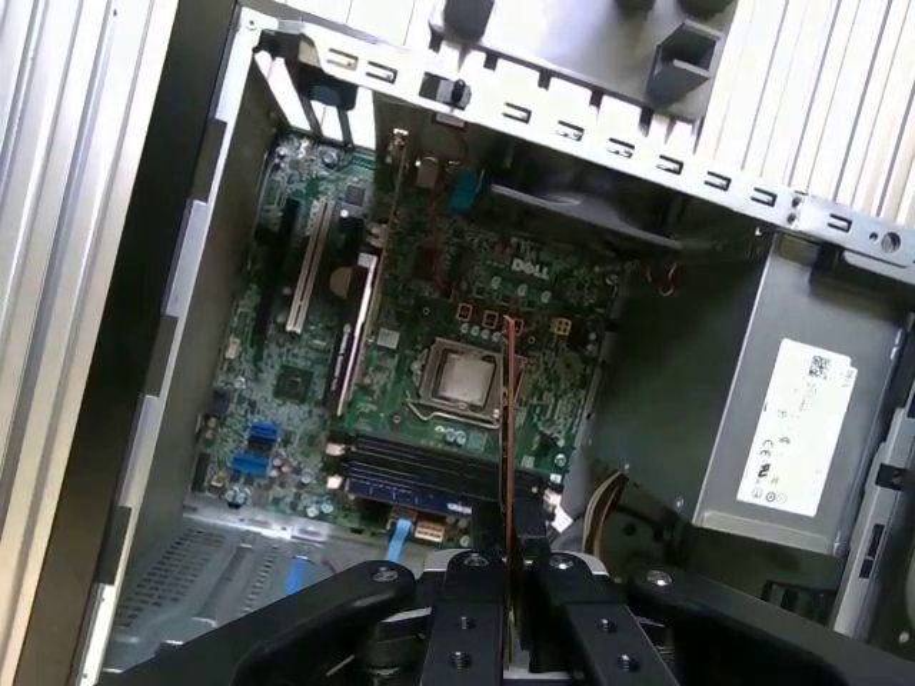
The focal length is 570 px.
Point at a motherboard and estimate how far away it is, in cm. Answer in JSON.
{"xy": [408, 249], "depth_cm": 37.4}
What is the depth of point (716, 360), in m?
0.273
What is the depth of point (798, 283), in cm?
25.7
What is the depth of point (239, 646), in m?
0.083
